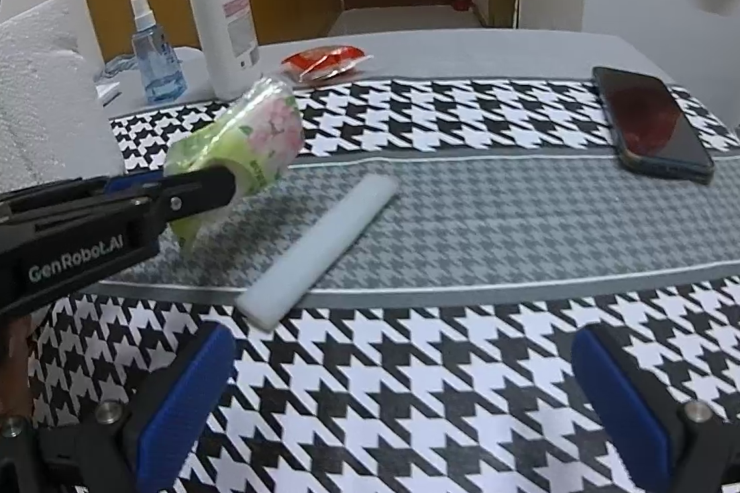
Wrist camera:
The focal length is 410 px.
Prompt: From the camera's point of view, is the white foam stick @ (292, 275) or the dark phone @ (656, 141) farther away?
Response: The dark phone.

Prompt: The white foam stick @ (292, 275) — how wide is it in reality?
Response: 0.8 inches.

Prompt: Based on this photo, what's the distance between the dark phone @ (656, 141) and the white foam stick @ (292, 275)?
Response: 10.1 inches.

